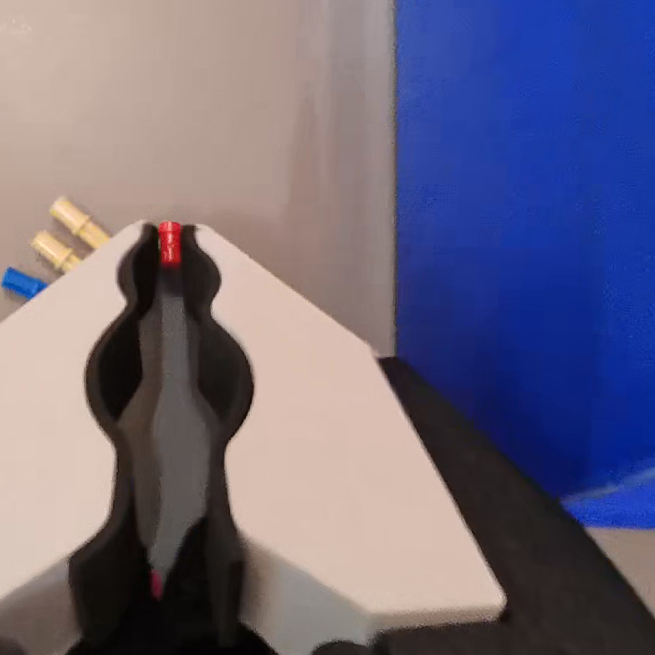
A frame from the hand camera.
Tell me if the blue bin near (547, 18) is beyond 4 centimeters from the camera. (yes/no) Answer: Yes.
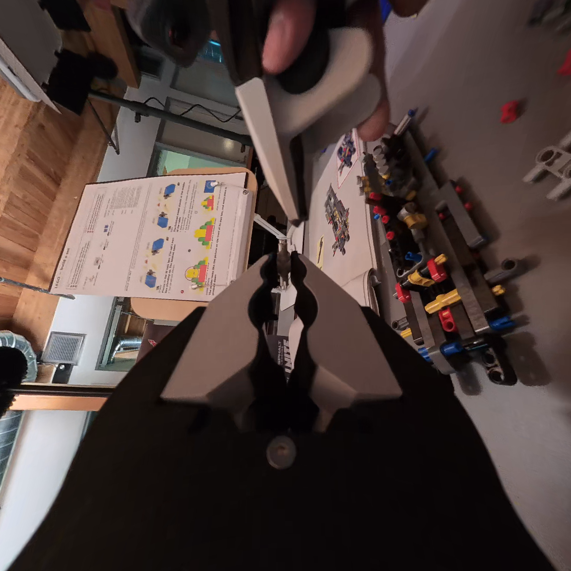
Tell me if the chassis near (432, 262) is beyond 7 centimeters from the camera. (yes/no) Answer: Yes.
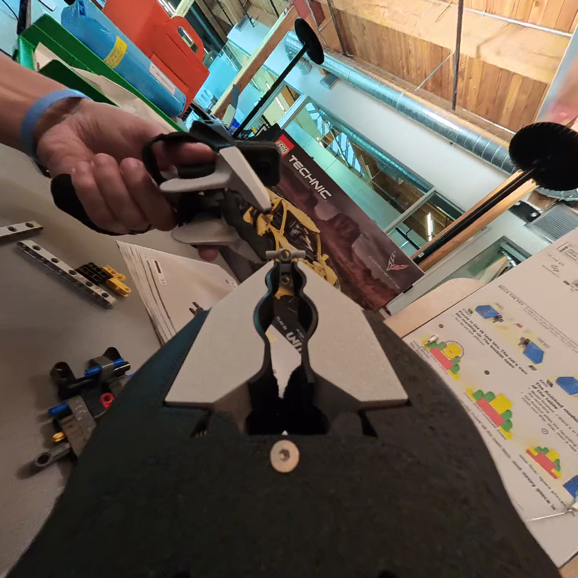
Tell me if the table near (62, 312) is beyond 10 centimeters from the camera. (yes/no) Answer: Yes.
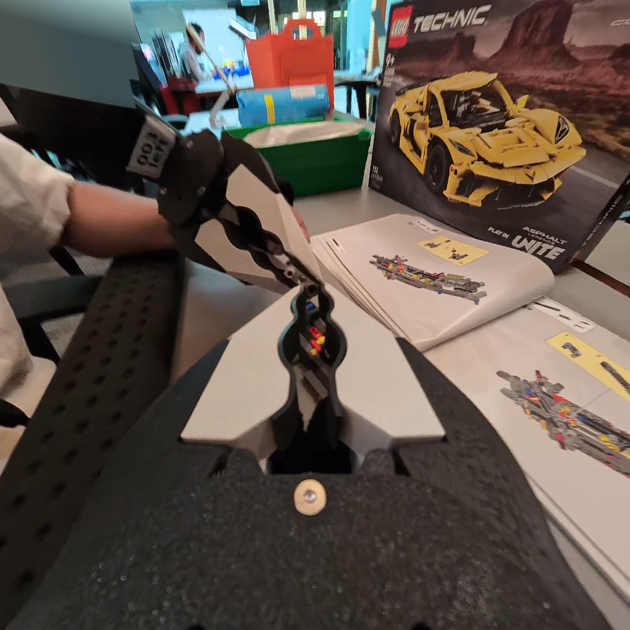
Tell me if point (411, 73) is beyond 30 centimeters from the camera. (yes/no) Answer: Yes.
